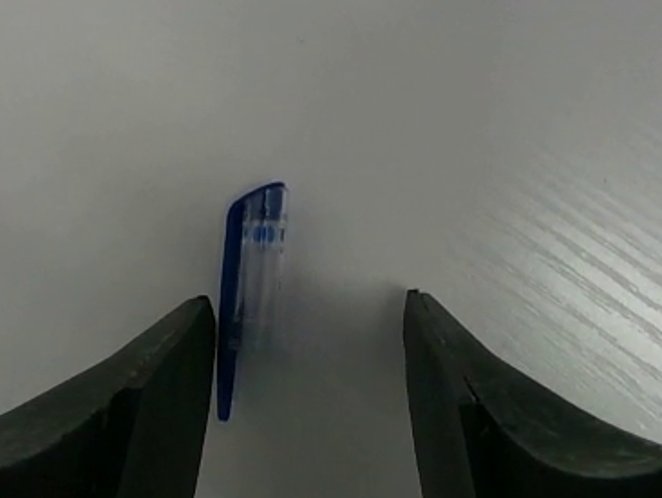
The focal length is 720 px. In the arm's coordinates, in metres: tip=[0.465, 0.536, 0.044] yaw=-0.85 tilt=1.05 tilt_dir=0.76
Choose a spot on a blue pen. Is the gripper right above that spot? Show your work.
Blue pen: at (254, 223)
Going straight down, the gripper lands at: (308, 311)
Error right in the image ≈ -0.010 m
Error up in the image ≈ 0.018 m
Image right, in the arm's axes = (cos(yaw), sin(yaw)) = (cos(-0.85), sin(-0.85)) = (0.660, -0.751)
Image up, in the arm's axes = (-sin(yaw), cos(yaw)) = (0.751, 0.660)
Move = error right · image right + error up · image up = -0.010 · (0.660, -0.751) + 0.018 · (0.751, 0.660) = (0.007, 0.019) m
Goal = tip + move = (0.465, 0.536) + (0.007, 0.019) = (0.472, 0.555) m
Length of the move = √(0.007² + 0.019²) = 0.02025 m
Lined up (within 0.02 m)? 0.02025 ≥ 0.02, so no
